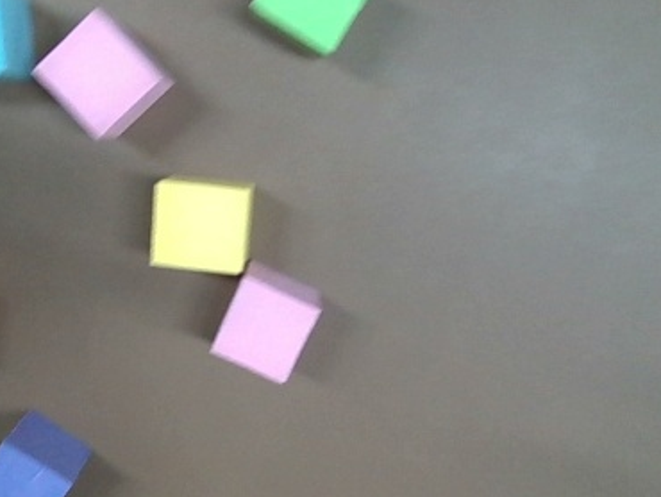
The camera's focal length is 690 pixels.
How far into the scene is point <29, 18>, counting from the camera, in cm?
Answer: about 50.4 cm
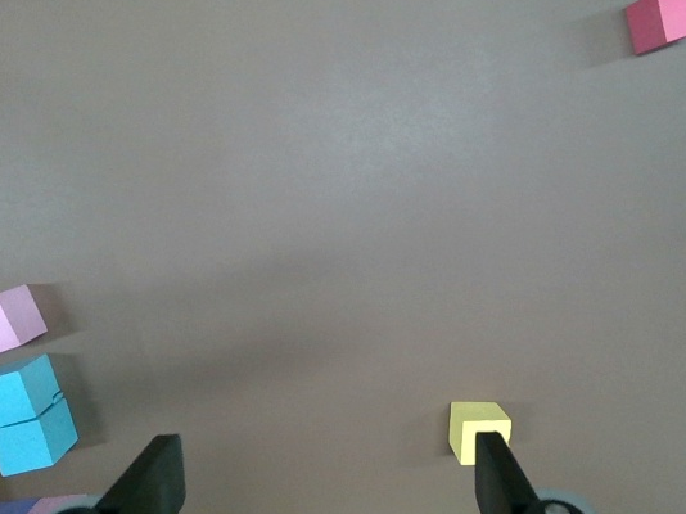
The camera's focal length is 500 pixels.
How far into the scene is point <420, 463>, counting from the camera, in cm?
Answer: about 67.4 cm
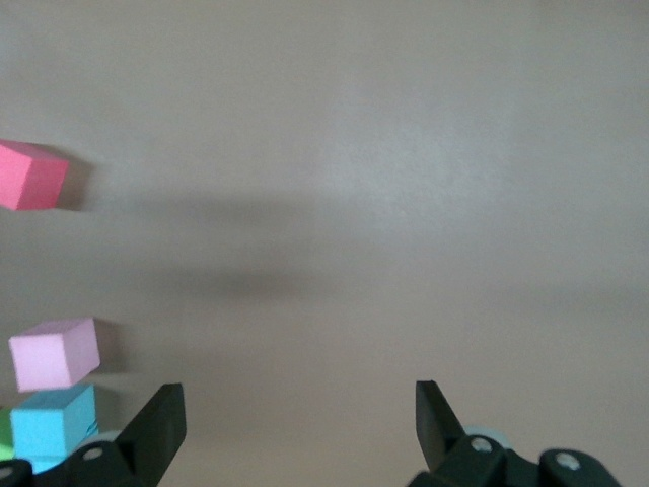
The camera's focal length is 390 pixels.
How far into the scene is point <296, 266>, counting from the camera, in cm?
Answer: about 47.7 cm
